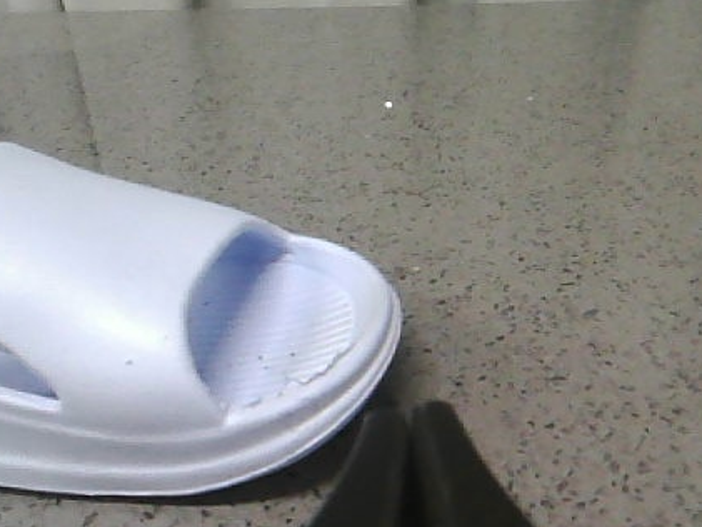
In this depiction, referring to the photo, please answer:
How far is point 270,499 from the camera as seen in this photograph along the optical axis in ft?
0.65

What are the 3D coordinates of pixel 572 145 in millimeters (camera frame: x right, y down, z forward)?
(100, -53, 360)

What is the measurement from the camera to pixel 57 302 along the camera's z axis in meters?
0.19

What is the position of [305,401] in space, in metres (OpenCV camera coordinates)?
(-0.010, 0.031, 0.186)

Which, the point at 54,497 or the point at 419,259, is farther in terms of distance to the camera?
the point at 419,259

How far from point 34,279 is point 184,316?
0.04 metres

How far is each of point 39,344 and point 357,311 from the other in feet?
0.25

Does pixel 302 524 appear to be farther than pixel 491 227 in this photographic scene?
No

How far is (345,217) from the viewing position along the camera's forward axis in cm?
31.7

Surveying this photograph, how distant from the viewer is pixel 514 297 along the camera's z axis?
0.26 meters

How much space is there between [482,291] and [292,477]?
0.314 ft

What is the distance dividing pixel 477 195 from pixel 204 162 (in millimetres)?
126

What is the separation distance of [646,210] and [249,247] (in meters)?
0.15

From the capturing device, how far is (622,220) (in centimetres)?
29.9

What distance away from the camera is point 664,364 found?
0.23 metres

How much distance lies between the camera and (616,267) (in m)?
0.27

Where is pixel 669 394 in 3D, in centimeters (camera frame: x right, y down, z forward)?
(8.6, 3.5, 21.6)

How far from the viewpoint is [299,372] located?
7.98 inches

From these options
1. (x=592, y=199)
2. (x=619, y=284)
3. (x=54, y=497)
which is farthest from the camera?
(x=592, y=199)

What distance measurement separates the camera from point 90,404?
187mm

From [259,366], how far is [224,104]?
0.25 meters

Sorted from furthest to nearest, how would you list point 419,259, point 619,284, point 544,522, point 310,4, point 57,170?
point 310,4, point 419,259, point 619,284, point 57,170, point 544,522
